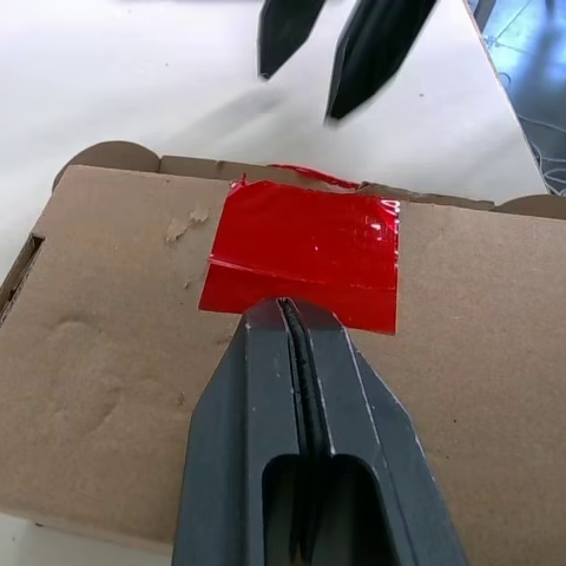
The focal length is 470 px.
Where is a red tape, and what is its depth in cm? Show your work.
Position in the image: (307, 252)
Edge pixels: (216, 234), (398, 257)
Size in the image = sqrt((398 - 216)^2 + (257 - 234)^2) = 183 px
True size ≈ 4.6 cm
Depth = focal length * true size / size in the image = 470 * 4.6 / 183 = 11.8 cm
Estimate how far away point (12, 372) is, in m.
0.10
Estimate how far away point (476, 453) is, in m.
0.09
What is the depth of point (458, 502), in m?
0.08
